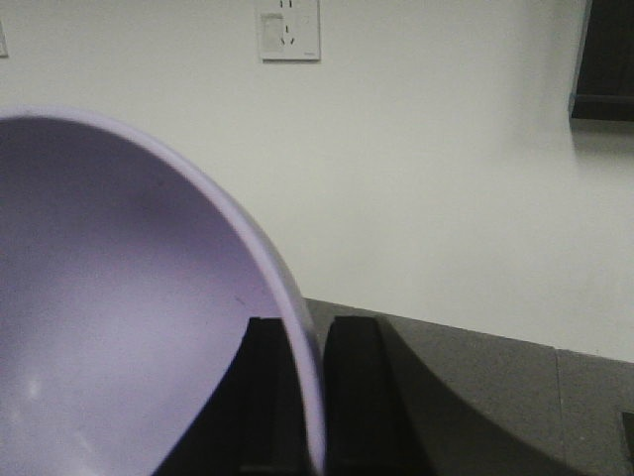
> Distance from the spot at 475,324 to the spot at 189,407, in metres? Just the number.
0.604
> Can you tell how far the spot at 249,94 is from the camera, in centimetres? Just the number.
70.9
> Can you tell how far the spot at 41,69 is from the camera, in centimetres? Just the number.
85.1
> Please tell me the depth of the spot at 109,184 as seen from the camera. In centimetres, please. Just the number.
13.7
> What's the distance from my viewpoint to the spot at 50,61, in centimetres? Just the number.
83.2
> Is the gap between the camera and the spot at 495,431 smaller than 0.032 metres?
No
